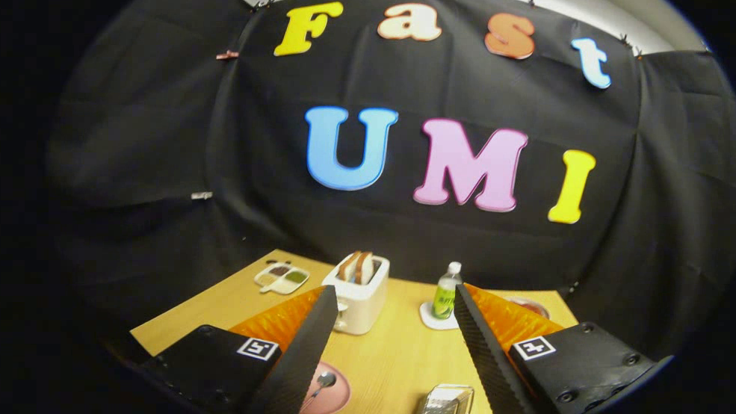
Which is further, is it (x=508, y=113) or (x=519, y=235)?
(x=519, y=235)

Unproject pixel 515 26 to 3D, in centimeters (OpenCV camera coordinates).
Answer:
(50.5, -74.8, 51.7)

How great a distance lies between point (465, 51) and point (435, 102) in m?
0.249

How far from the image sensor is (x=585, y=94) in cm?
52.1

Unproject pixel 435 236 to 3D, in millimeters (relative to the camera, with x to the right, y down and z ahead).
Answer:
(229, 119, 818)

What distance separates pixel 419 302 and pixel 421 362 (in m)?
0.275

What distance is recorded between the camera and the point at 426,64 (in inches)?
26.04

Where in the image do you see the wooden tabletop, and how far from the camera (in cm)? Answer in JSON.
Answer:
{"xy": [395, 362], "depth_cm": 44.3}

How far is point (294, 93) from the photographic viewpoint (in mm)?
806

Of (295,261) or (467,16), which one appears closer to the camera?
(467,16)

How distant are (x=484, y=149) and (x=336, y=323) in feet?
2.343

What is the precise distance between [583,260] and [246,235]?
1.485m

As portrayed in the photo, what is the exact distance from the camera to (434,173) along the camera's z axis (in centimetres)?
76.0

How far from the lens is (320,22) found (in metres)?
0.698

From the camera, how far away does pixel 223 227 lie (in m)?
1.034

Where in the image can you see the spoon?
(323,381)

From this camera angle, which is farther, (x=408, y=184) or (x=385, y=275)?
(x=408, y=184)

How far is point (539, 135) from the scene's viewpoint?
2.062ft

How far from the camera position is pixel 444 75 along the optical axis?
65.8 centimetres
